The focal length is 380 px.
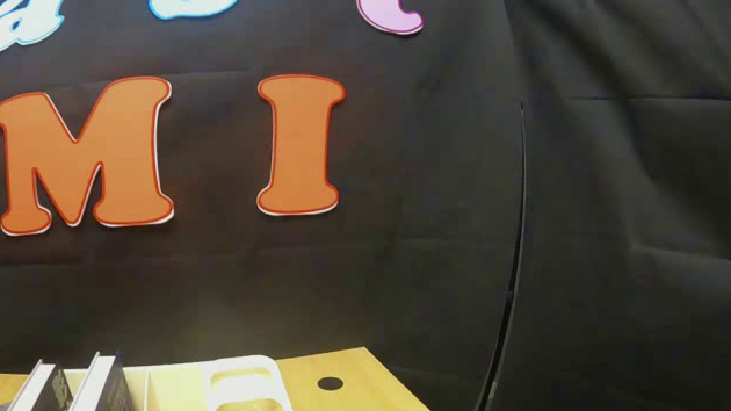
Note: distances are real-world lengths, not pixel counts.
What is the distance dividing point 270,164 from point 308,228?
17.5cm

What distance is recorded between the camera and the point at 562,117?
86.4cm

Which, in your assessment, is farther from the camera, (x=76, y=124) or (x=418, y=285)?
(x=418, y=285)

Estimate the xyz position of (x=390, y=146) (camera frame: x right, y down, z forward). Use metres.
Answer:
(0.060, -0.153, 0.847)

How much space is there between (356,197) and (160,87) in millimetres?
489

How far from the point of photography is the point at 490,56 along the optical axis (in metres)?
0.932

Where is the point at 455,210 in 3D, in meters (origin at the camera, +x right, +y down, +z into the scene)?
(0.234, 0.009, 0.953)

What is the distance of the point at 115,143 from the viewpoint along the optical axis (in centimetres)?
58.2

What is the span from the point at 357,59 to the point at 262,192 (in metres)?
0.399

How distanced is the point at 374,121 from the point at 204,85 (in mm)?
369

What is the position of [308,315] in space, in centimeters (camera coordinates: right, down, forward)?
(-13.1, 29.1, 83.1)

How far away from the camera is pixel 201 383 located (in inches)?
17.54

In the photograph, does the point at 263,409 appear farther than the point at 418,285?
No

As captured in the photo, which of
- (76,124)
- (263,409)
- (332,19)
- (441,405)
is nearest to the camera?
(263,409)

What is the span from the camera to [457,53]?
89.2cm

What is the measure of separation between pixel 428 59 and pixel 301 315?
0.777m

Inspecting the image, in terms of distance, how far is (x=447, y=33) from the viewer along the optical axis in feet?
2.868

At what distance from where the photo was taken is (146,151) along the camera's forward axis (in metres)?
0.615

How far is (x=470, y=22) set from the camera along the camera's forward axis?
0.898 m

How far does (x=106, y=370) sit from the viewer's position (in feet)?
1.041

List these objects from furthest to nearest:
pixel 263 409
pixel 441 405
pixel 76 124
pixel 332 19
pixel 441 405, pixel 332 19, pixel 76 124, pixel 263 409

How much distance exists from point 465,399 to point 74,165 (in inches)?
52.26
